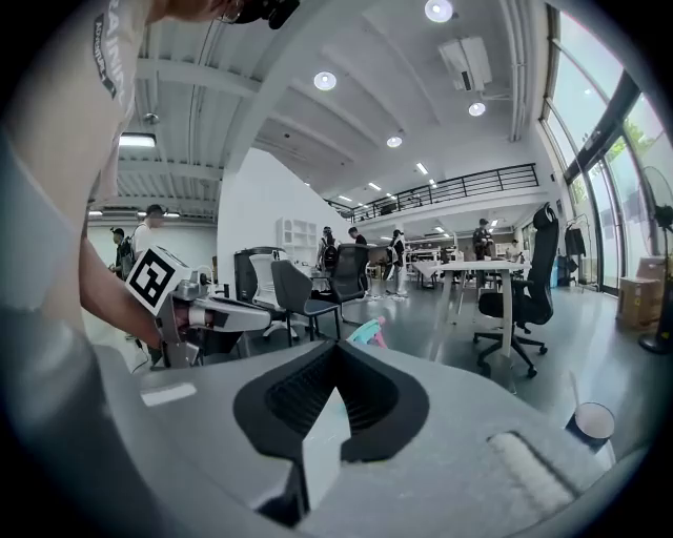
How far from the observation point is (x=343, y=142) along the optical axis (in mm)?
5649

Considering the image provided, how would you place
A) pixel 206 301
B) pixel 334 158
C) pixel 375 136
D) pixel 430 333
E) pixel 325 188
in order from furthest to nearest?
pixel 325 188 > pixel 334 158 > pixel 375 136 > pixel 430 333 > pixel 206 301

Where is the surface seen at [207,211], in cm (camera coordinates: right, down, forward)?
(-391.5, -162.5, 394.9)

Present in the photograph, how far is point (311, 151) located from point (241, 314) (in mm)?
7656

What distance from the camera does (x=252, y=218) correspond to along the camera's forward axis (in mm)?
2991

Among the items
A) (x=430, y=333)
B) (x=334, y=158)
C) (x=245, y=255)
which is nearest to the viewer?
(x=430, y=333)

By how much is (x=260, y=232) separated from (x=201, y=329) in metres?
3.348

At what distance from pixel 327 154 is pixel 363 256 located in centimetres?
658.0

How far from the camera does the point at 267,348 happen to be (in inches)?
52.91

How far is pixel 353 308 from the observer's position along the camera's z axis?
273.3 cm

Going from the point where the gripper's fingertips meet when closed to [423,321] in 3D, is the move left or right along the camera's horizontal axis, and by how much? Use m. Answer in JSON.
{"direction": "right", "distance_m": 1.098}

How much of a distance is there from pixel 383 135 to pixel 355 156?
1.685 meters

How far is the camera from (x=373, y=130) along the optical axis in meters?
4.871

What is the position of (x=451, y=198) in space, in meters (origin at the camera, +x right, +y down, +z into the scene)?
(4.031, -2.367, 4.686)

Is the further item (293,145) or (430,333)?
(293,145)

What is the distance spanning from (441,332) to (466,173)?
5.969 metres

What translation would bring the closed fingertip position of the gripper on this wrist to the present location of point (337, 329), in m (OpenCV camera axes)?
(0.008, 0.537, 1.302)

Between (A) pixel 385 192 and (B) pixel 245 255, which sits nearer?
(B) pixel 245 255

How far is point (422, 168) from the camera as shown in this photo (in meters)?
5.993

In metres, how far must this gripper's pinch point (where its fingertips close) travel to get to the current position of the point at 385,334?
1.737

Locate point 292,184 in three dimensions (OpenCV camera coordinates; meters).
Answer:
(-1.111, -2.044, 3.716)

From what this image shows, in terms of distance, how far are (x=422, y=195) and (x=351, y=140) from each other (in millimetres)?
3585

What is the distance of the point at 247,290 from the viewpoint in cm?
205.9

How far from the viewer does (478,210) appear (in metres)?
3.855

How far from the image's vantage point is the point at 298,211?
380.2 cm

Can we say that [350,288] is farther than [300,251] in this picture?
No

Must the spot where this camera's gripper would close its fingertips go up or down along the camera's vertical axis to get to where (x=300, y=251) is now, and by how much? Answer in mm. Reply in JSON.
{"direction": "up", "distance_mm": 389}
